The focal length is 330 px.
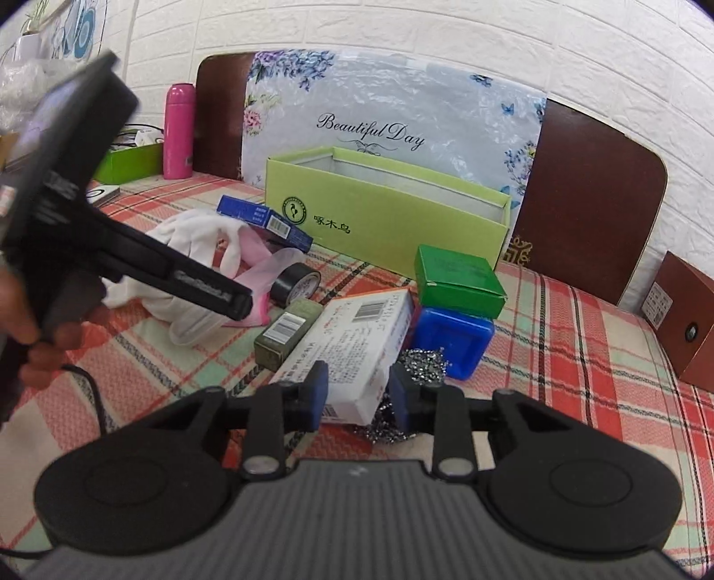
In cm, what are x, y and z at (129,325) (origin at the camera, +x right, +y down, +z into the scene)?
(-18.5, 3.1, 22.2)

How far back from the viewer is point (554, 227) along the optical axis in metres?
0.406

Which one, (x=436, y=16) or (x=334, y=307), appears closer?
(x=334, y=307)

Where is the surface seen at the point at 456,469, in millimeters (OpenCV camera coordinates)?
(19, 35, 56)

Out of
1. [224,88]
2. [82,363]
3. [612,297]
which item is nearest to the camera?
[82,363]

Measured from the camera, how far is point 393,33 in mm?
395

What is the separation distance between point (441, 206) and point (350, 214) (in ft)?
0.324

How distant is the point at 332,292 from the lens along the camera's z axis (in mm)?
310

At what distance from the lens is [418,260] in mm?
249

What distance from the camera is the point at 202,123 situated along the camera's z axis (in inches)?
22.71

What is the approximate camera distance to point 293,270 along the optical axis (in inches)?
10.90

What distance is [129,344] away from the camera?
20.6cm

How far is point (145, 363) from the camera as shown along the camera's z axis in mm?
196

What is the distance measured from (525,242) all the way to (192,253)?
0.427 metres

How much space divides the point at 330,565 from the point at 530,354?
0.968 ft

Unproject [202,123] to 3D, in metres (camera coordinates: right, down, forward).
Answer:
(-0.323, -0.343, 0.576)

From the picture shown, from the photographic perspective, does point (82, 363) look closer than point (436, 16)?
Yes

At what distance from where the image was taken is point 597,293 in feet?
1.344

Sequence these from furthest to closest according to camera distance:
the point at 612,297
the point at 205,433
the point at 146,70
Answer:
the point at 146,70 > the point at 612,297 > the point at 205,433

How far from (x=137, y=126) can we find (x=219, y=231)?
73.2 cm

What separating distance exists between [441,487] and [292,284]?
0.756ft

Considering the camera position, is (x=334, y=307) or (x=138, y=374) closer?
(x=138, y=374)

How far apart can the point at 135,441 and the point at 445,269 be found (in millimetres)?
211
